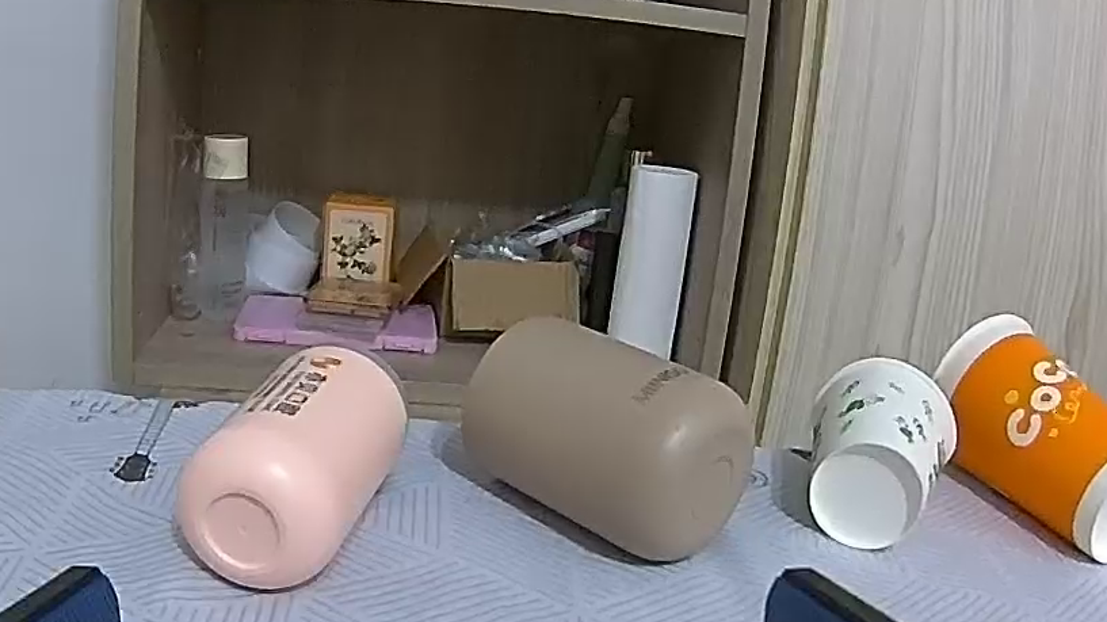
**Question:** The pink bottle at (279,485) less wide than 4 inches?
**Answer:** yes

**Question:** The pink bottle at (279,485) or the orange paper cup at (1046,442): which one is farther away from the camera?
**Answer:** orange paper cup

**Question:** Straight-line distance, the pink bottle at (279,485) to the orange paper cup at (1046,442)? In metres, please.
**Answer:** 0.358

